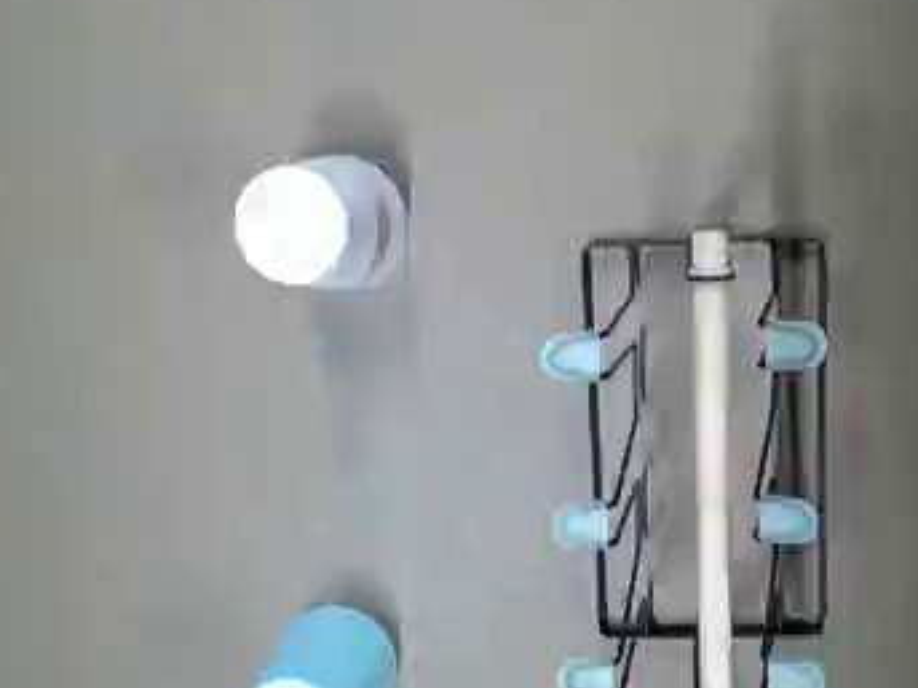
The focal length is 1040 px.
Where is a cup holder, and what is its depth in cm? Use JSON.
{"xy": [702, 480], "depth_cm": 41.5}
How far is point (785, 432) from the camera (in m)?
0.587
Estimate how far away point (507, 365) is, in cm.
59.4
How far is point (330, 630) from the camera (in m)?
0.597
